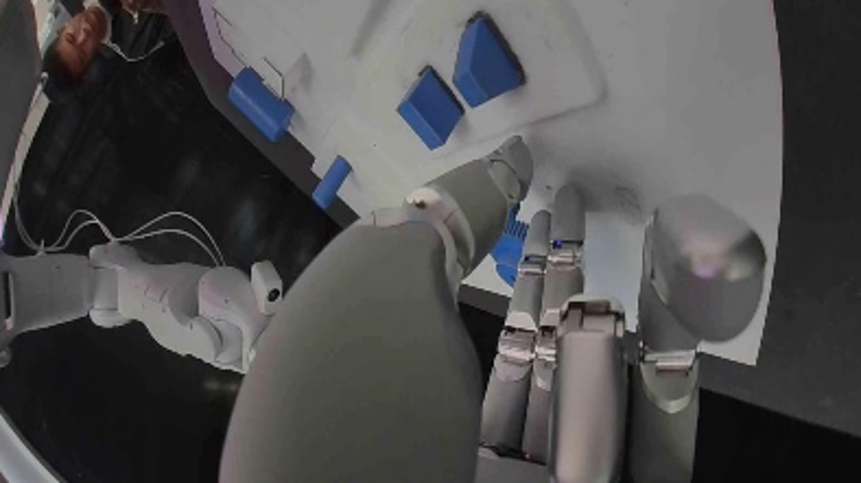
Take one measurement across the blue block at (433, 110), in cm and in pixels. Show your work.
Actual size ≈ 2.2 cm
Endpoints: (411, 88), (452, 130)
Size in pixels = √((452 − 411)² + (130 − 88)²) = 59 px
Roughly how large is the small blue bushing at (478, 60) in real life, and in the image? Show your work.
Actual size ≈ 1.9 cm
Endpoints: (463, 36), (499, 93)
Size in pixels = √((499 − 463)² + (93 − 36)²) = 67 px
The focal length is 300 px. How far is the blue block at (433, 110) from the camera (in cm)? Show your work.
Depth = focal length × actual size / size in pixels = 300 × 2.2 / 59 = 11.2 cm
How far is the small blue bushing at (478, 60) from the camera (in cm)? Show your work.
Depth = focal length × actual size / size in pixels = 300 × 1.9 / 67 = 8.5 cm
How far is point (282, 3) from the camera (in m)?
0.119
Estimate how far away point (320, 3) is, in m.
0.106
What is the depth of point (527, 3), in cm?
6.8
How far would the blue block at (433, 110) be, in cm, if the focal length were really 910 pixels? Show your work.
Depth = focal length × actual size / size in pixels = 910 × 2.2 / 59 = 33.9 cm
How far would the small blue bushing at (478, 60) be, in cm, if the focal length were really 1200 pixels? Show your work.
Depth = focal length × actual size / size in pixels = 1200 × 1.9 / 67 = 34.0 cm
